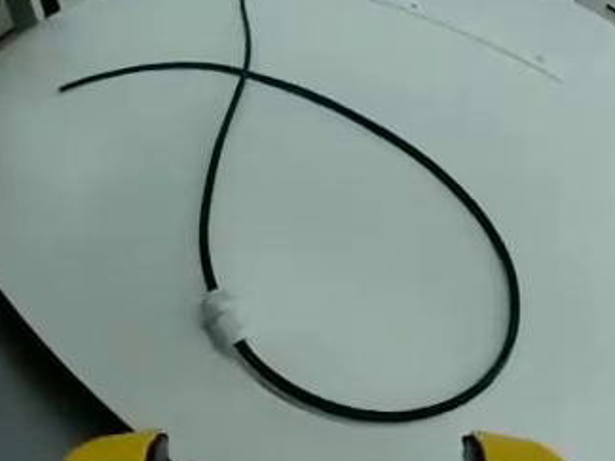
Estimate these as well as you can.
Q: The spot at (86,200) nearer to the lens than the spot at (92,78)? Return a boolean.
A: True
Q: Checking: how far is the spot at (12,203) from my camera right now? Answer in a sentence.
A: From where the picture was taken, the spot at (12,203) is about 272 mm away.
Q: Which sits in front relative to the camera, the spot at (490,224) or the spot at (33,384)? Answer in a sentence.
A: Depth-wise, of the spot at (490,224) and the spot at (33,384), the nearer is the spot at (33,384).
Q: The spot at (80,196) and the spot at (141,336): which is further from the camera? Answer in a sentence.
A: Comparing the spot at (80,196) with the spot at (141,336), the object at greater depth is the spot at (80,196).
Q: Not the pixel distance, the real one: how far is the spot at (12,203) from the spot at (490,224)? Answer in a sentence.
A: The distance of the spot at (12,203) from the spot at (490,224) is about 385 mm.
